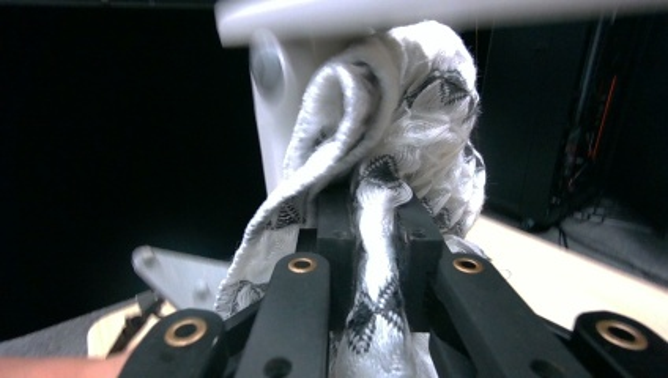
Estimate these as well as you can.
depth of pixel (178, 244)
121.3 centimetres.
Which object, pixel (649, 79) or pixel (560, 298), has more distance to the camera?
Pixel (649, 79).
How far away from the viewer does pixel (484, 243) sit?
53.3 centimetres.
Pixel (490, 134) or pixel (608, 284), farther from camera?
Pixel (490, 134).
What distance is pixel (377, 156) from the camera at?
9.0 centimetres.
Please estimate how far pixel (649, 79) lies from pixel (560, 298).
179.2 centimetres.
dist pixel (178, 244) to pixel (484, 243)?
104.4 centimetres.
